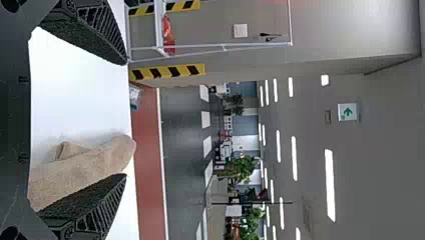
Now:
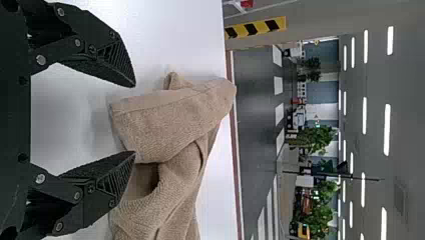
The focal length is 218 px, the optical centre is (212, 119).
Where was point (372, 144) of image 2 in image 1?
[285, 171]
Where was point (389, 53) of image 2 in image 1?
[290, 96]
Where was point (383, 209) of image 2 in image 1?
[297, 229]
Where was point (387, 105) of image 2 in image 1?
[292, 137]
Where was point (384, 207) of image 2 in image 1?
[298, 227]
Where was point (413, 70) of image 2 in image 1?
[307, 110]
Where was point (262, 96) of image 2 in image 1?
[189, 130]
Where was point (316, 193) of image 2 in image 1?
[244, 221]
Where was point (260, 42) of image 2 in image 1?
[183, 83]
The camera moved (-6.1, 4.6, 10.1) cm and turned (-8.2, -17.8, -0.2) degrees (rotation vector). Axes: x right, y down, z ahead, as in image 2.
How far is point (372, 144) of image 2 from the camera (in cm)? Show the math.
Same point in image 1: (285, 171)
Lens distortion: small
Without the rotation = (285, 171) rotated by (8.2, 17.8, 0.2) degrees = (369, 145)
Shift in x = 369 - 372 = -3 px, too small to triangulate
Depth by eye ~ 650.1 cm
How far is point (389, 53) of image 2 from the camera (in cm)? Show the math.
Same point in image 1: (290, 96)
Lens distortion: small
Without the rotation = (290, 96) rotated by (8.2, 17.8, 0.2) degrees = (383, 56)
Shift in x = 383 - 389 = -6 px, too small to triangulate
Depth by eye ~ 504.1 cm
